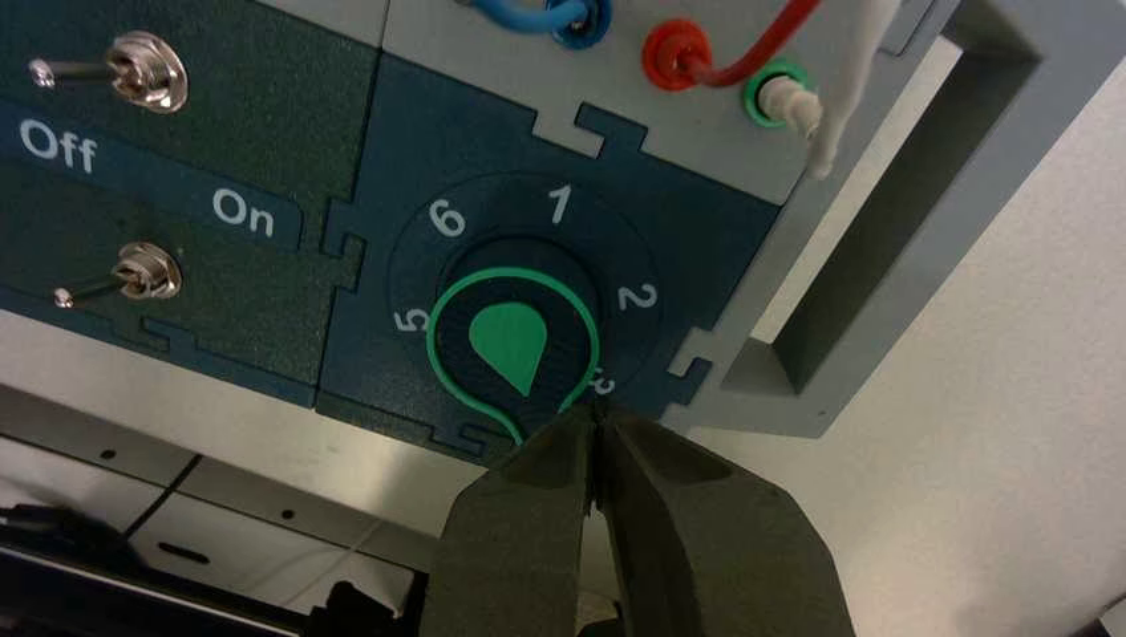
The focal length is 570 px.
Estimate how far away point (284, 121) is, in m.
0.131
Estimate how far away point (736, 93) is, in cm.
12.1
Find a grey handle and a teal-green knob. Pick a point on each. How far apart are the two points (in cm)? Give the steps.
Grey handle: pixel (930, 239), depth ≈ 13.3 cm
Teal-green knob: pixel (511, 345), depth ≈ 13.1 cm
Difference in the image plane ≈ 10.2 cm
Depth difference = 13.3 - 13.1 = 0.2 cm
Straight-line distance = sqrt(difference in the image plane^2 + depth difference^2) = sqrt(10.2^2 + 0.2^2) = 10.2 cm
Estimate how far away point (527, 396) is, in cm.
14.0
